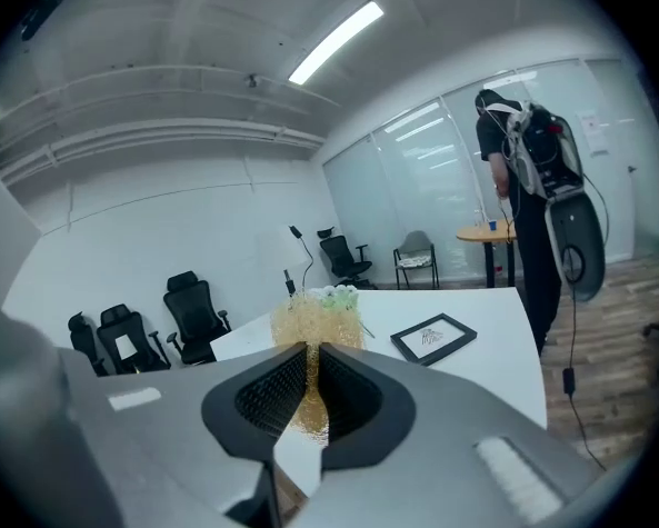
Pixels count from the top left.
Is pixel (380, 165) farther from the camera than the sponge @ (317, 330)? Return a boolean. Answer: true
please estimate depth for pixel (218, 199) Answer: Roughly 183.4 centimetres from the viewpoint.
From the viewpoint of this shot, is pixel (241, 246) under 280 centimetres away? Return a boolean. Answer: true
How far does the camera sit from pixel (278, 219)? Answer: Somewhere near 241.7 centimetres.
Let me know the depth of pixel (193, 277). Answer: Close to 150.2 centimetres.
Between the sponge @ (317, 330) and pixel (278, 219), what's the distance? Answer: approx 253.0 centimetres
